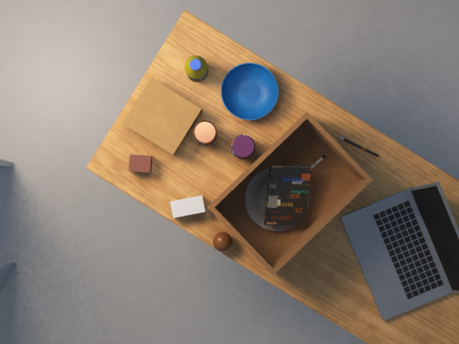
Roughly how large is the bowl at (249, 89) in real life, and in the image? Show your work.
Actual size ≈ 16.5 cm
Edges: (249, 62), (249, 120)
Size in pixels = 120 − 62 = 58 px
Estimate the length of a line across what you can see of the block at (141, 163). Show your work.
Actual size ≈ 6.3 cm
Edges: (129, 162), (151, 164)
Size in pixels = √((151 − 129)² + (164 − 162)²) = 22 px
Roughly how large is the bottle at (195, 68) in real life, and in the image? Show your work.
Actual size ≈ 6.2 cm
Edges: (185, 68), (207, 68)
Size in pixels = 207 − 185 = 22 px
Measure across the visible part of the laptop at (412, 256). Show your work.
Actual size ≈ 32.7 cm
Edges: (388, 196), (431, 301)
Size in pixels = √((431 − 388)² + (301 − 196)²) = 113 px
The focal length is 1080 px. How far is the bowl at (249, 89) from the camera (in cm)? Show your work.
Distance = focal length × actual size ÷ size in pixels = 1080 × 16.5 ÷ 58 = 307.2 cm
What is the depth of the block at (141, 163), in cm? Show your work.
Distance = focal length × actual size ÷ size in pixels = 1080 × 6.3 ÷ 22 = 309.3 cm
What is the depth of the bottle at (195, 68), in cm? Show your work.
Distance = focal length × actual size ÷ size in pixels = 1080 × 6.2 ÷ 22 = 304.4 cm
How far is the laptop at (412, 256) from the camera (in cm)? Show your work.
Distance = focal length × actual size ÷ size in pixels = 1080 × 32.7 ÷ 113 = 312.5 cm
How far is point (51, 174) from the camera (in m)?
4.038
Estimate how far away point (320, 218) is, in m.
3.065
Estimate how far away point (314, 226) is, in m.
3.009
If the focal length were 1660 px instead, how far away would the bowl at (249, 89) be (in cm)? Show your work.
Distance = focal length × actual size ÷ size in pixels = 1660 × 16.5 ÷ 58 = 472.2 cm
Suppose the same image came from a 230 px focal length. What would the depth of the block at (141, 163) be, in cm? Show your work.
Distance = focal length × actual size ÷ size in pixels = 230 × 6.3 ÷ 22 = 65.9 cm
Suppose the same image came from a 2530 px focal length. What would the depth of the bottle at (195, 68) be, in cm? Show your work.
Distance = focal length × actual size ÷ size in pixels = 2530 × 6.2 ÷ 22 = 713.0 cm
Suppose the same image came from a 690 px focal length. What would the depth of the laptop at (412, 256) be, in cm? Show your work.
Distance = focal length × actual size ÷ size in pixels = 690 × 32.7 ÷ 113 = 199.7 cm
